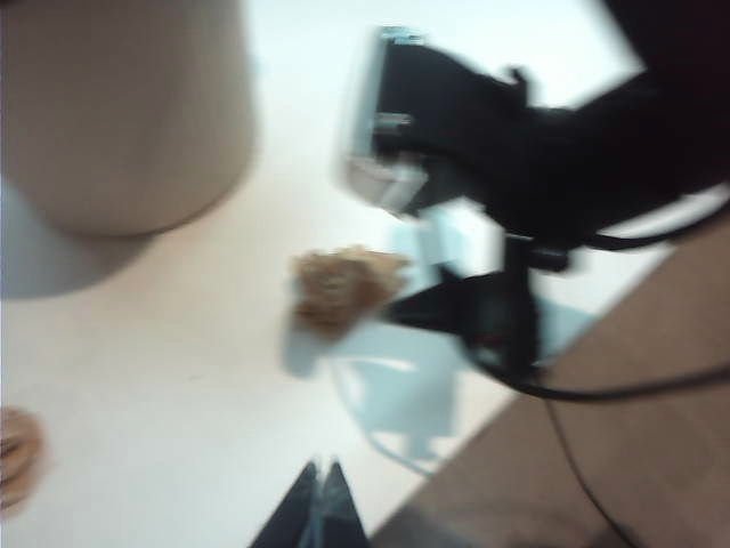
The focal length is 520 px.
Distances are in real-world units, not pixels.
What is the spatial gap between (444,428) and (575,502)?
825mm

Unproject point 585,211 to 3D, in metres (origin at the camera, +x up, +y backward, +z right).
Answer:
(0.026, -0.210, 0.085)

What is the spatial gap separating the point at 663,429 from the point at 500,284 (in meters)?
1.03

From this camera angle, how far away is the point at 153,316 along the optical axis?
1.157 feet

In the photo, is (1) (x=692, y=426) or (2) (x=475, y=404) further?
(1) (x=692, y=426)

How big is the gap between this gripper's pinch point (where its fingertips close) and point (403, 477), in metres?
0.23

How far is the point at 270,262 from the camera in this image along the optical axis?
0.37 meters

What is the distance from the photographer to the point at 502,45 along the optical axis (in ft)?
1.60

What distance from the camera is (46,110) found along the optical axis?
0.26 meters

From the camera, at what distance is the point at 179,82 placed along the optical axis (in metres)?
0.29

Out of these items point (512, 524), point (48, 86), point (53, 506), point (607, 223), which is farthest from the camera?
point (512, 524)

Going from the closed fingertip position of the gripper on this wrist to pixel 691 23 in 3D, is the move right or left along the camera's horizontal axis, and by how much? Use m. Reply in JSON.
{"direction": "right", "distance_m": 0.098}

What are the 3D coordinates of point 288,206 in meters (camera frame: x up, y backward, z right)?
(0.053, -0.398, -0.067)

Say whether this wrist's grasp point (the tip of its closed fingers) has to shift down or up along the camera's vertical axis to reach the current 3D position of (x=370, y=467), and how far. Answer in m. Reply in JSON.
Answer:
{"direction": "down", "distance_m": 0.076}

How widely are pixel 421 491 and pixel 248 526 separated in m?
0.10

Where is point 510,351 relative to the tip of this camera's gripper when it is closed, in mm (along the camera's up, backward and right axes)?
(8, -111, 63)

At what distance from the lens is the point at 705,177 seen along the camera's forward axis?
18.3 centimetres

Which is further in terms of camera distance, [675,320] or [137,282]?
[675,320]

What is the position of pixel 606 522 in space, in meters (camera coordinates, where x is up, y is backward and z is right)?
(-0.463, -0.975, 0.434)

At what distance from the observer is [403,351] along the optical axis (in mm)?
342

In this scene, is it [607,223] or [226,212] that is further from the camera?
[226,212]

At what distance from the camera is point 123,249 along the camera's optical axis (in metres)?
0.38

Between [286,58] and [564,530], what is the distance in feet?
3.09

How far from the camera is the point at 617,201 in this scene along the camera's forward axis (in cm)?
20.2

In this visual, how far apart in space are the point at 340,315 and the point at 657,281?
110.1 centimetres

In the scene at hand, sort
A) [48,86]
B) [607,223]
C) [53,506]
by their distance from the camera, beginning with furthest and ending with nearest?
[53,506]
[48,86]
[607,223]
